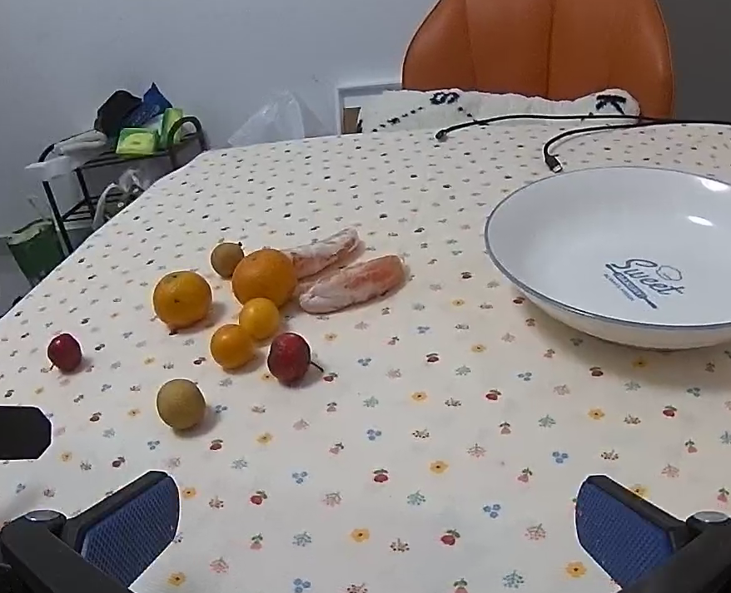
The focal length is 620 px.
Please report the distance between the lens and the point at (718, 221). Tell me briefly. Its depth is about 14.6 in.
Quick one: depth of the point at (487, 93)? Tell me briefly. Maybe 40.1 in.
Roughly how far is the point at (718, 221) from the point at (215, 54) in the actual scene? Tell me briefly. roughly 73.4 in
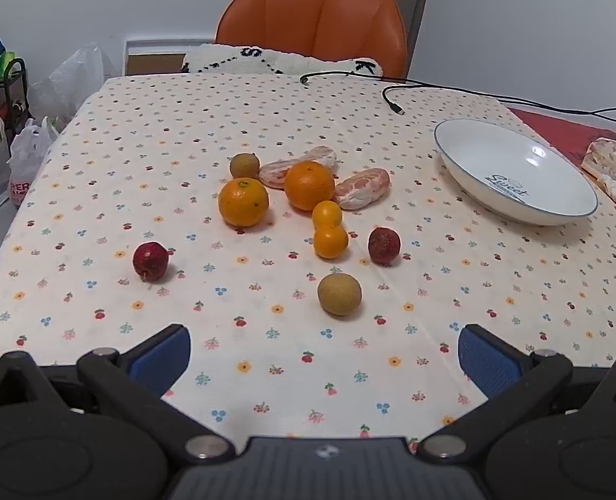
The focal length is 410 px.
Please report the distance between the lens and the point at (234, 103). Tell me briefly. Its depth is about 19.4 in.
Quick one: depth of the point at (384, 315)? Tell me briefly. Maybe 10.2 in.
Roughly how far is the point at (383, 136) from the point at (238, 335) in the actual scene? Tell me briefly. roughly 13.0 in
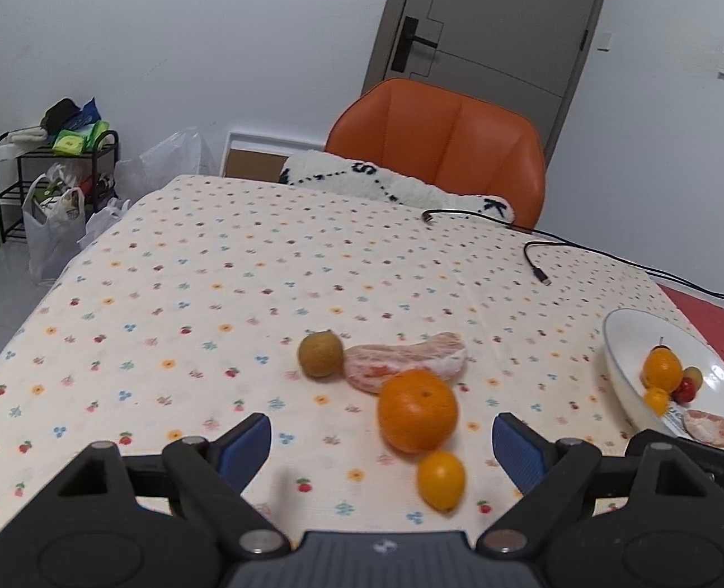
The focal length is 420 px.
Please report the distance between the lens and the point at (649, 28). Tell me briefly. Its depth is about 39.6 in.
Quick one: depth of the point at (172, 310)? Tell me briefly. Maybe 9.9 in.
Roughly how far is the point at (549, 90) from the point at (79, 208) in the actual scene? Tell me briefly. roughly 75.7 in
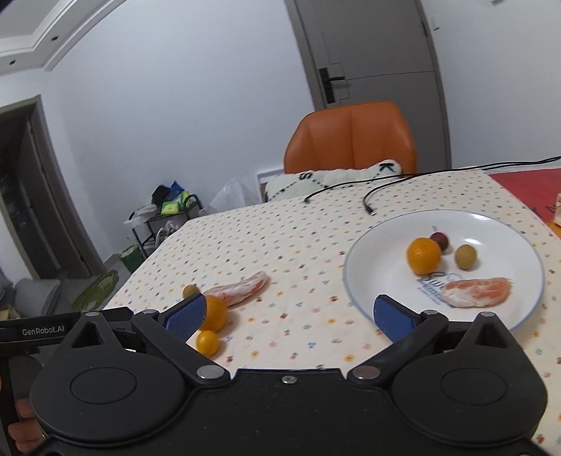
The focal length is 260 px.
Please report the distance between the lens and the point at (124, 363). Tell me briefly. Its depth is about 2.1 in.
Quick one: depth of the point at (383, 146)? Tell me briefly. Maybe 31.0 in.
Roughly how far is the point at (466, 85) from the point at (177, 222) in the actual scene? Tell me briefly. roughly 81.1 in
